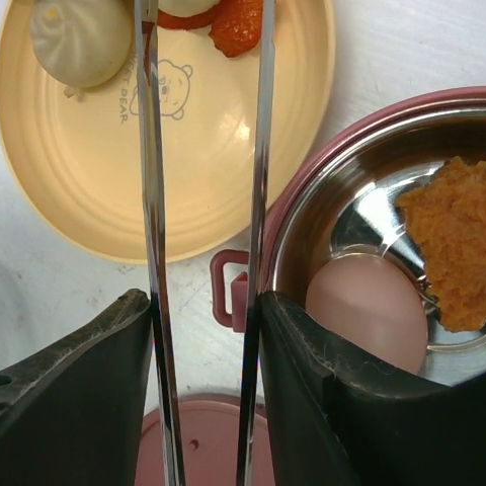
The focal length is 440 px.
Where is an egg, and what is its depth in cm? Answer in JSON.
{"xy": [362, 301], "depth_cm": 17.6}
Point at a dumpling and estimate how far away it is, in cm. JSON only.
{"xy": [80, 27], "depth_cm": 22.5}
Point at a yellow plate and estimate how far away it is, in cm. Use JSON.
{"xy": [68, 136], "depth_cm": 27.2}
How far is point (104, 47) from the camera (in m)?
0.232
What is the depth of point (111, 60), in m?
0.239
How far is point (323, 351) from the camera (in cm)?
8.8
